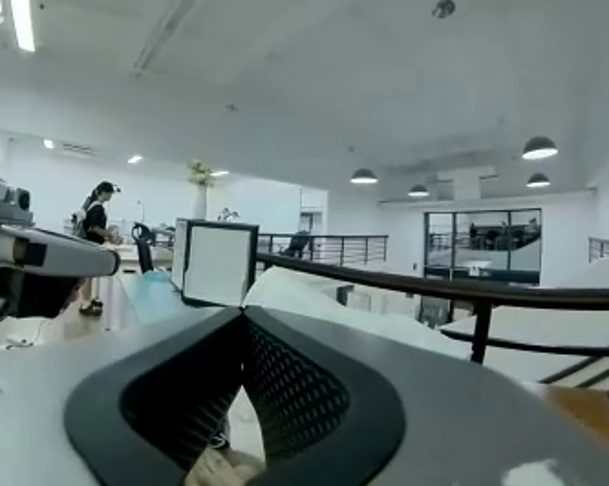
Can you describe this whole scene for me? This is a bright, white-walled indoor space, seen from a wide-angle camera with a dark gripper-like part with textured inner faces in the foreground. A person in a cap and dark top stands at a table on the left, near a vase with a plant in it. On the right, a dark railing overlooks a lower area, with dome-shaped lamps hanging from the ceiling and large dark-framed windows beyond.
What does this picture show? A wide-angle view past a dark gripper into a bright, open upper-floor workspace with a railing, hanging lamps and a person standing at a table.
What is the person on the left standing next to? A table
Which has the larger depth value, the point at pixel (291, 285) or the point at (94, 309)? the point at (94, 309)
